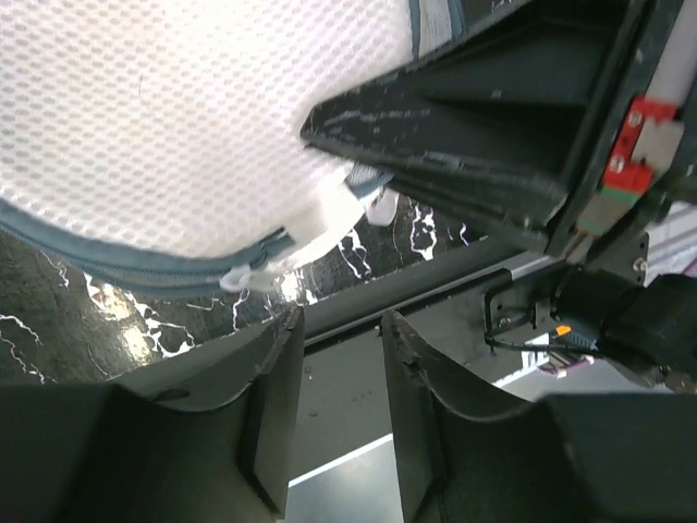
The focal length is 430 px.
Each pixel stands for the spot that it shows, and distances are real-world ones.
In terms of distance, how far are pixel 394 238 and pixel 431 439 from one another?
0.280 m

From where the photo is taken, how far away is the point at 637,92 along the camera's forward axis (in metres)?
0.088

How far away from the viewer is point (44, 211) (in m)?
0.122

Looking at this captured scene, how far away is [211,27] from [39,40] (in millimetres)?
51

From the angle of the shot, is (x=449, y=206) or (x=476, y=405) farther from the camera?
(x=449, y=206)

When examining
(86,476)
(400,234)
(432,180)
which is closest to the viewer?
(86,476)

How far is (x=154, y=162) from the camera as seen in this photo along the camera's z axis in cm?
13.0

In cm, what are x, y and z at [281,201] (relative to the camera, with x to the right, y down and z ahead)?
(-2.1, -2.0, 13.2)

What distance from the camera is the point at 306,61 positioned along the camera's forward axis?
135mm

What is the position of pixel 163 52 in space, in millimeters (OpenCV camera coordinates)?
(-58, -67, 132)

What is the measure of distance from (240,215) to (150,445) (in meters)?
0.098

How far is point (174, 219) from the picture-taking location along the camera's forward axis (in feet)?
0.429

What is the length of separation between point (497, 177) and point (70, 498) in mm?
101

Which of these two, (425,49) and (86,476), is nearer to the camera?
(86,476)

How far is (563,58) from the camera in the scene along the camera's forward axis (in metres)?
0.115

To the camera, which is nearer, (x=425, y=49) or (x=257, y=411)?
(x=257, y=411)

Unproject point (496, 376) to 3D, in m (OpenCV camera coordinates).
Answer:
(0.150, 0.114, 0.435)

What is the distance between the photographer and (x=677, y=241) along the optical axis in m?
0.468

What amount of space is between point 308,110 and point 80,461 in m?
0.122

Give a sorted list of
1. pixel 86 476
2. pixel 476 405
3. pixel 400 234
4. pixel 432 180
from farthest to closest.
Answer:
1. pixel 400 234
2. pixel 432 180
3. pixel 476 405
4. pixel 86 476

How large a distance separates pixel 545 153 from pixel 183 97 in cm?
10.8

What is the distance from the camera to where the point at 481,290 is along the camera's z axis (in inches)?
15.47

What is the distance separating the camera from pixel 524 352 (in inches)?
17.33
